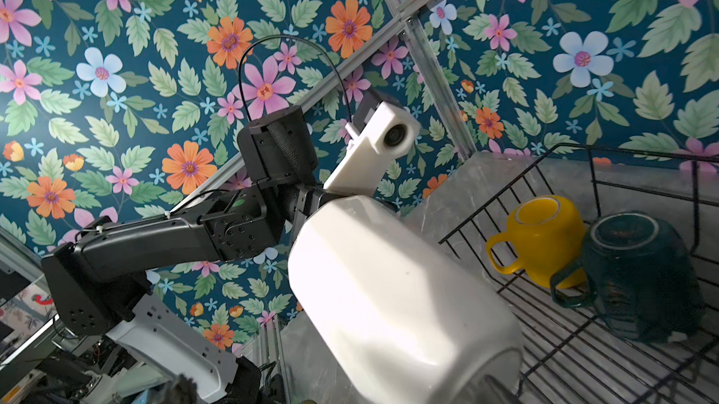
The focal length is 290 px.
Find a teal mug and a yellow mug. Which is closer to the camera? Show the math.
Teal mug: pixel (641, 279), depth ≈ 26.3 cm
Yellow mug: pixel (542, 239), depth ≈ 35.9 cm
Depths: 26.3 < 35.9
Closer to the camera: teal mug
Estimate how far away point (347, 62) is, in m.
0.704
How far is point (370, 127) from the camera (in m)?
0.226
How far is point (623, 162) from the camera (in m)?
0.513
